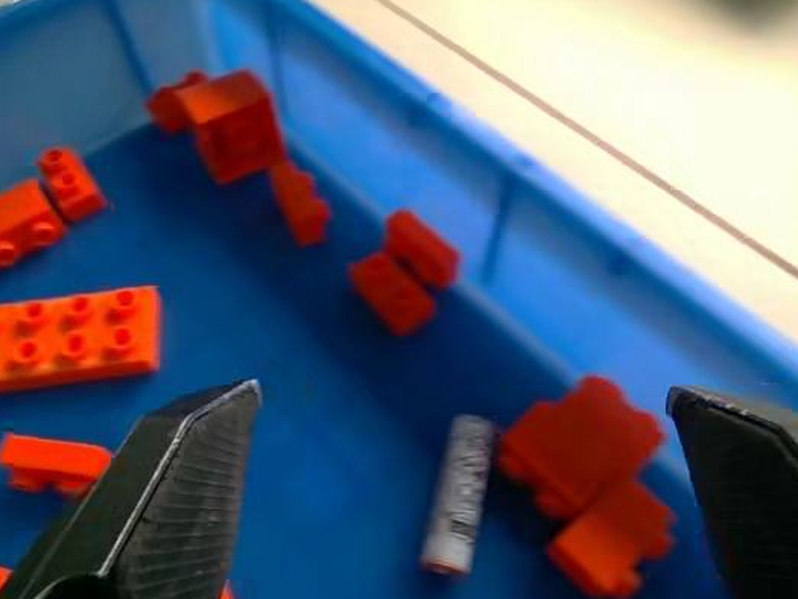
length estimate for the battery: 5 centimetres
